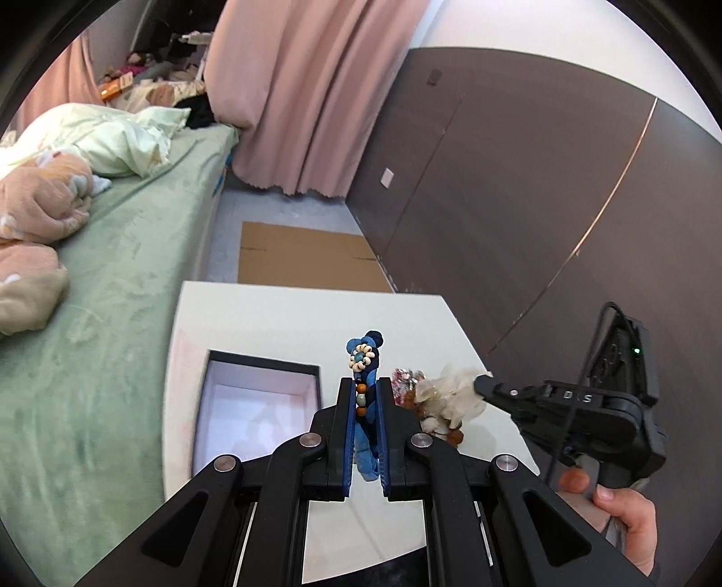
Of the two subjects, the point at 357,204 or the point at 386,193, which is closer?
the point at 386,193

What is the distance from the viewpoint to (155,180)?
0.485 meters

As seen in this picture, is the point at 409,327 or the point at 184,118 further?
the point at 184,118

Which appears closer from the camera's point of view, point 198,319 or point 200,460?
point 200,460

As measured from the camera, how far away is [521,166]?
66.4 cm

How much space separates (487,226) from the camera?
31.79 inches

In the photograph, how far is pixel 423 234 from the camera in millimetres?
1099

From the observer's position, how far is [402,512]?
0.224m

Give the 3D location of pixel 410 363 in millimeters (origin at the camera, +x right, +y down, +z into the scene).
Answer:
(65, 68, 375)

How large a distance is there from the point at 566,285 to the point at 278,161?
1550 millimetres

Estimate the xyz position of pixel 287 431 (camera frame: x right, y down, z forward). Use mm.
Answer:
(-74, 116, 249)

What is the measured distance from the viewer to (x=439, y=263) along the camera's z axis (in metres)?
1.020

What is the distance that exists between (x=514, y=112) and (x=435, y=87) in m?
0.529

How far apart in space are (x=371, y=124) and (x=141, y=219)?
4.834ft

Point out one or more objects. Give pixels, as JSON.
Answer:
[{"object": "peach blanket", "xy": [40, 203]}, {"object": "green-sheeted bed", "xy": [104, 316]}]

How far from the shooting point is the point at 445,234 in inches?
38.88

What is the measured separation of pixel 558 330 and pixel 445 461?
0.714m

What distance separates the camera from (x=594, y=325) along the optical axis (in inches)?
19.69
